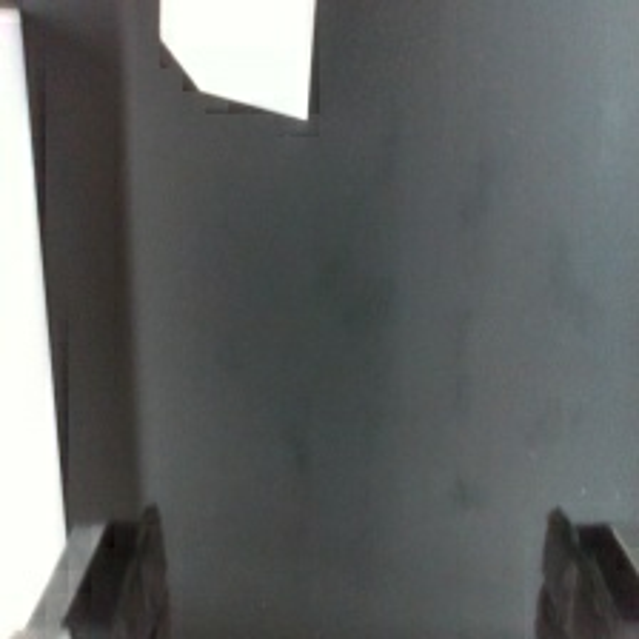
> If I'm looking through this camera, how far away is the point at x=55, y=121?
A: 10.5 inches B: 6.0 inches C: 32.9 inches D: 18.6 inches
B
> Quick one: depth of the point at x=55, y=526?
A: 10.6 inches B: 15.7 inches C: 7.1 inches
C
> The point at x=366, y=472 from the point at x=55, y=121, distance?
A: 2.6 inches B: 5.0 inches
B
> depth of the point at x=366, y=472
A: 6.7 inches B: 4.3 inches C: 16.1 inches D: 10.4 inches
A
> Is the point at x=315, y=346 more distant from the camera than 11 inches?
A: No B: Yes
A
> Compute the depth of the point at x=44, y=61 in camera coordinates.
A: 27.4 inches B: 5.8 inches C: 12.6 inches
B
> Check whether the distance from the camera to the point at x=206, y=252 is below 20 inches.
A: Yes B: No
A
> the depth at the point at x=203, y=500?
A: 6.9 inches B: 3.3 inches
A
